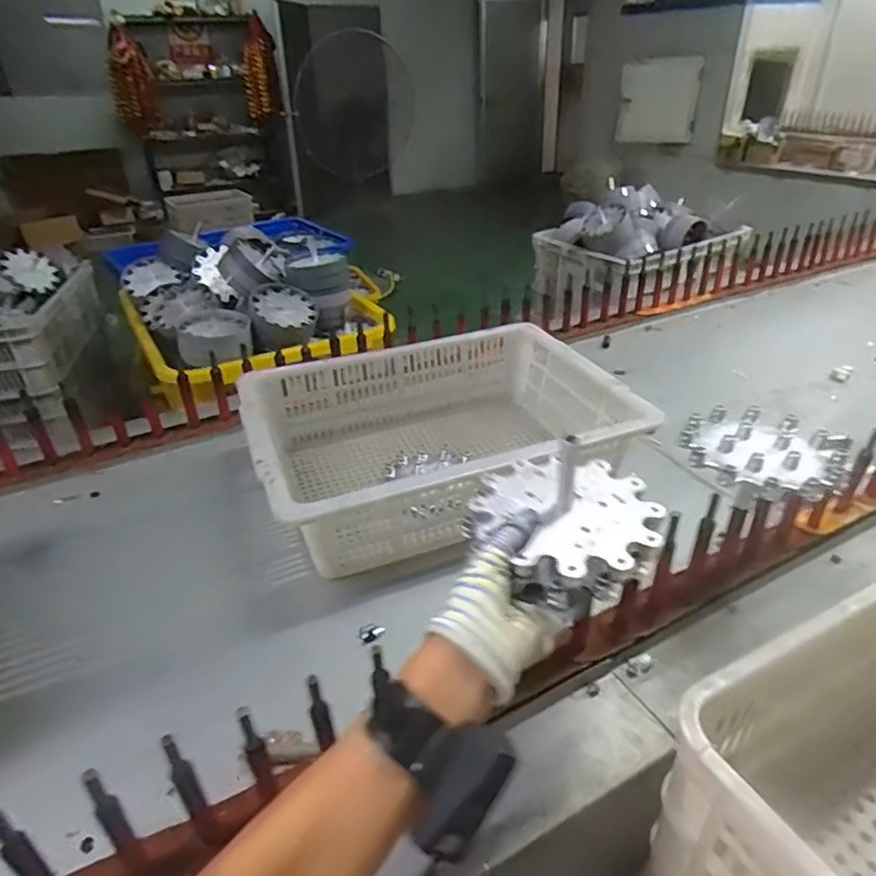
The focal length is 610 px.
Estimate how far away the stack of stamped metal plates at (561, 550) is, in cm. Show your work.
Edges: (462, 528), (664, 528)
Physical size ≈ 16.1 cm
Size in pixels = 664 − 462 = 202 px
Distance = focal length × physical size / size in pixels = 610 × 16.1 / 202 = 48.6 cm
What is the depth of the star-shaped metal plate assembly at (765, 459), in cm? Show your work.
Edges: (678, 436), (849, 470)
Physical size ≈ 17.8 cm
Size in pixels = √((849 − 678)² + (470 − 436)²) = 174 px
Distance = focal length × physical size / size in pixels = 610 × 17.8 / 174 = 62.4 cm
